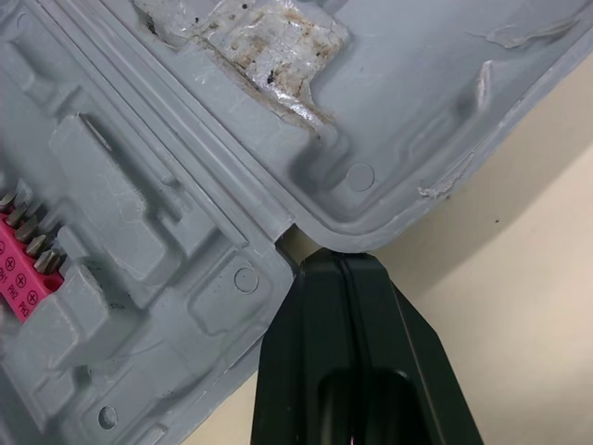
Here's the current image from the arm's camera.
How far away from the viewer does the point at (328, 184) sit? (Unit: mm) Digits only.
102
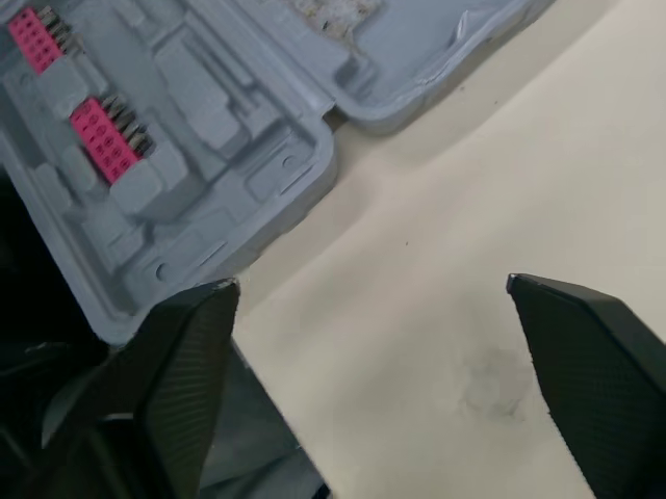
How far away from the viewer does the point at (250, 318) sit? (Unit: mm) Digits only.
165
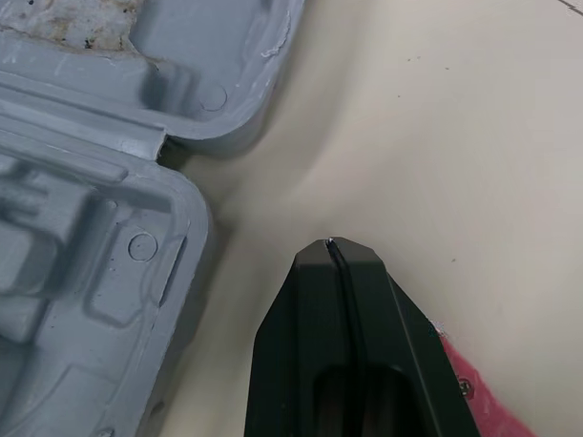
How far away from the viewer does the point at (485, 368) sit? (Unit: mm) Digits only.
94
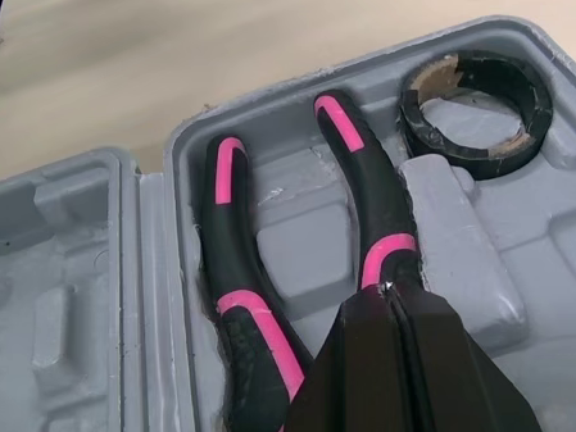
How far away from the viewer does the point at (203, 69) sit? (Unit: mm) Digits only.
224
